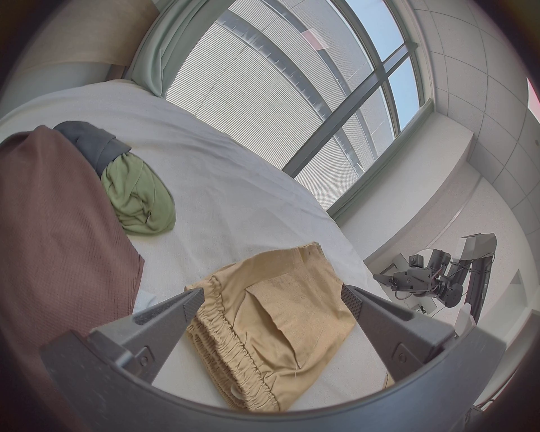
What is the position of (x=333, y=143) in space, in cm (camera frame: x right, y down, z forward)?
(66.8, -77.6, 136.7)

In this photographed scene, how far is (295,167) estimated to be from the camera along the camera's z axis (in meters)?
1.44

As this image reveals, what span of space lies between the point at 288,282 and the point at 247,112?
1191 mm

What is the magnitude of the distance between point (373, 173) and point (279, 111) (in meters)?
1.53

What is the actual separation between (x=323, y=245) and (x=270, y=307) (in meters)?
0.47

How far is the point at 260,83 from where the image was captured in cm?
83.9

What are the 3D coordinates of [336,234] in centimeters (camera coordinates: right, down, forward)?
(46.5, 12.5, 96.0)

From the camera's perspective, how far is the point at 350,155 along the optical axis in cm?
155.2

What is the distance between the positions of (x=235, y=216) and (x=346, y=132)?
161.2cm

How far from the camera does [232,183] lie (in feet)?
1.41

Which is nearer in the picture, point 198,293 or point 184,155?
point 198,293

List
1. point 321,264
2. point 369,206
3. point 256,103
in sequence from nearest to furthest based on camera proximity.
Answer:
point 321,264, point 256,103, point 369,206

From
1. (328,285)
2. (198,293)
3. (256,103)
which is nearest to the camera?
(198,293)

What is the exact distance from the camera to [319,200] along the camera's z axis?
6.213 feet

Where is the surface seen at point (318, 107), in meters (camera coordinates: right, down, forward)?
(0.455, -1.022, 1.138)

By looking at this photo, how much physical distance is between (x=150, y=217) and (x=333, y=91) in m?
1.67

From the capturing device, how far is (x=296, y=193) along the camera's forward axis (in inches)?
38.52

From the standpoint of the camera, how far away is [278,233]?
401mm

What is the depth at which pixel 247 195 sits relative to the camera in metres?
0.44

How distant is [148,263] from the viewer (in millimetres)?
137

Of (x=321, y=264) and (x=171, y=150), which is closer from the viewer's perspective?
(x=171, y=150)

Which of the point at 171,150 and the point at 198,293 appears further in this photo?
the point at 171,150

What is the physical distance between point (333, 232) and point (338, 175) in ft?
3.59
